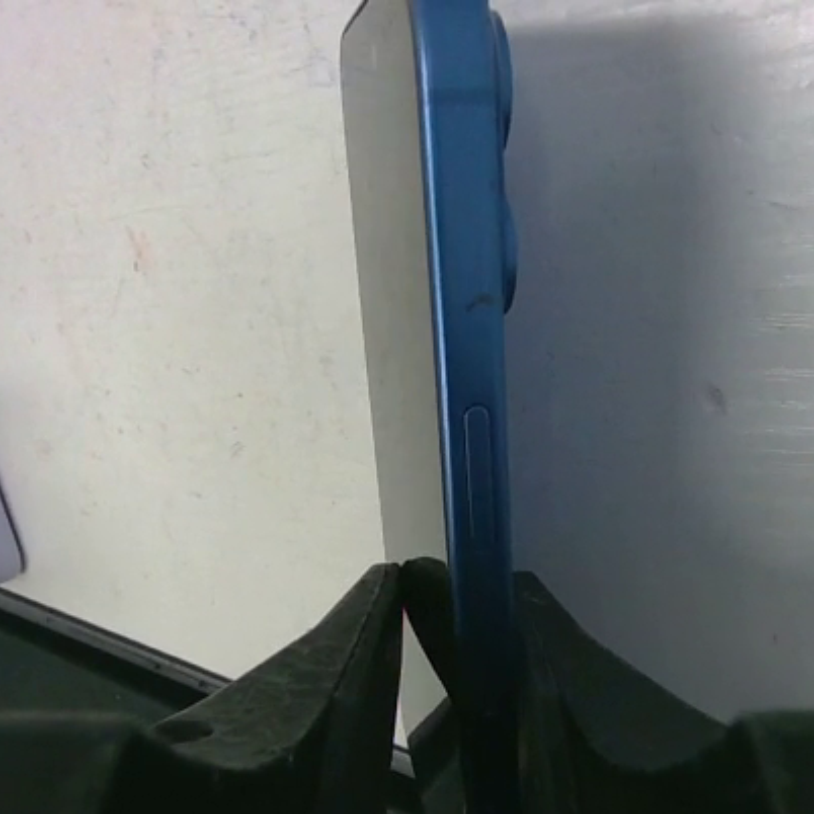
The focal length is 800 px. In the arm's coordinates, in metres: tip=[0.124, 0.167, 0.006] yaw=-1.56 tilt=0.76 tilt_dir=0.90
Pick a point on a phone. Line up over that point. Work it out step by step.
Phone: at (426, 61)
Where the gripper would land: (490, 557)
Error right in the picture: about 0.022 m, after correcting for the viewing angle (in raw pixels, the point is left of the landing spot)
Error up in the picture: about 0.084 m
Picture right, in the arm's axes = (cos(yaw), sin(yaw)) = (cos(-1.56), sin(-1.56)) = (0.011, -1.000)
Picture up, in the arm's axes = (-sin(yaw), cos(yaw)) = (1.000, 0.011)
Move = error right * picture right + error up * picture up = 0.022 * (0.011, -1.000) + 0.084 * (1.000, 0.011) = (0.084, -0.021) m
Goal = tip + move = (0.124, 0.167) + (0.084, -0.021) = (0.208, 0.146) m
Length of the move = sqrt(0.084^2 + (-0.021)^2) = 0.087 m
Lined up before moving (within 0.02 m)? 0.087 >= 0.02, so no
